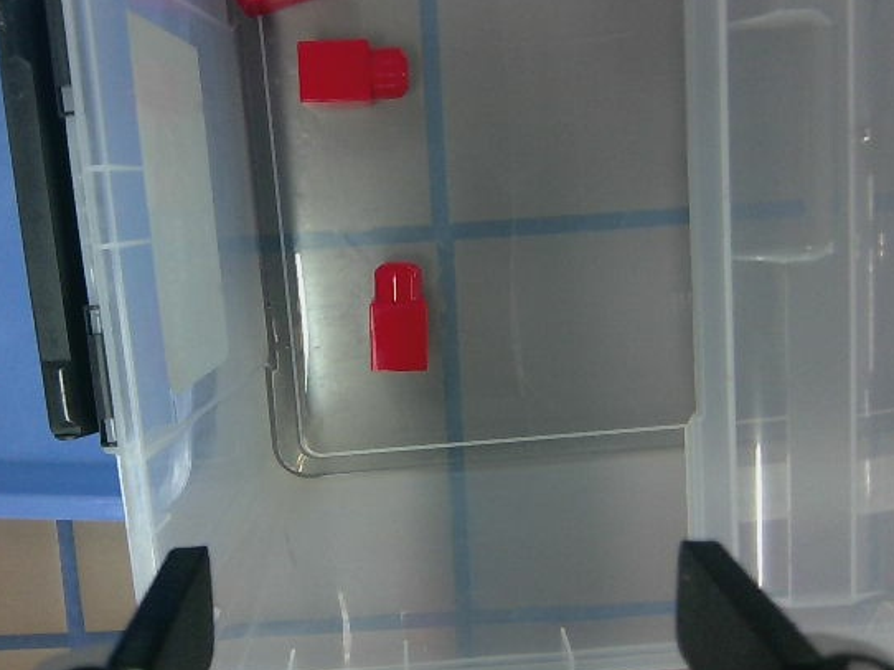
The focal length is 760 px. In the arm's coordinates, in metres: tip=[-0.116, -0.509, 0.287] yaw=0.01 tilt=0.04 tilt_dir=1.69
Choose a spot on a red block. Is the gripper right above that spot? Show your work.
Red block: at (396, 314)
Going straight down, the gripper lands at: (410, 359)
Error right in the image: about -0.007 m
Error up in the image: about 0.024 m
Image right, in the arm's axes = (cos(yaw), sin(yaw)) = (cos(0.01), sin(0.01)) = (1.000, 0.010)
Image up, in the arm's axes = (-sin(yaw), cos(yaw)) = (-0.010, 1.000)
Move = error right * image right + error up * image up = -0.007 * (1.000, 0.010) + 0.024 * (-0.010, 1.000) = (-0.007, 0.024) m
Goal = tip + move = (-0.116, -0.509) + (-0.007, 0.024) = (-0.123, -0.485) m
Distance to move = sqrt((-0.007)^2 + 0.024^2) = 0.025 m
Lined up (within 0.02 m)? 0.025 >= 0.02, so no
